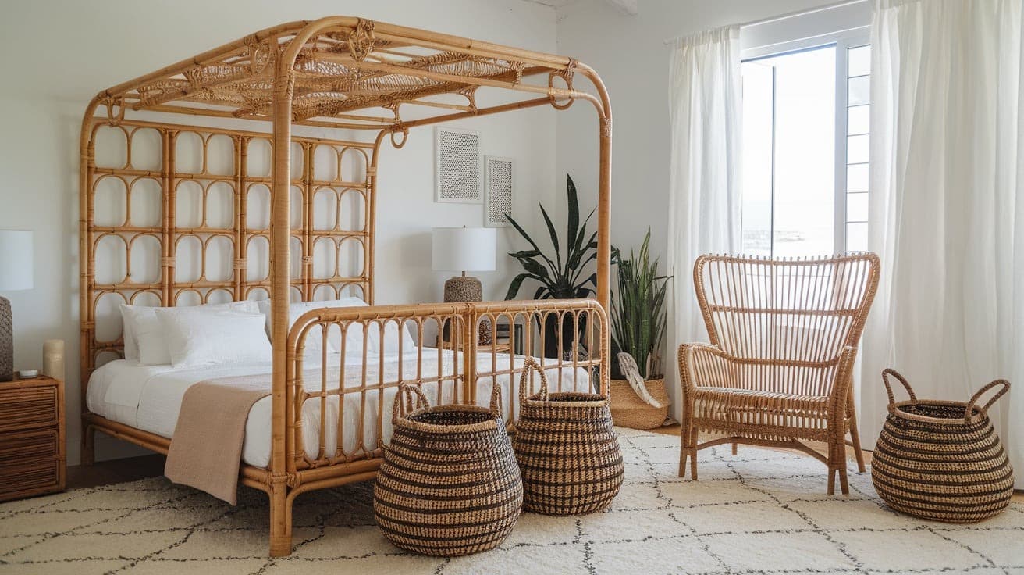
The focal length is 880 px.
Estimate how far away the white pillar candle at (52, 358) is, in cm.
391.4
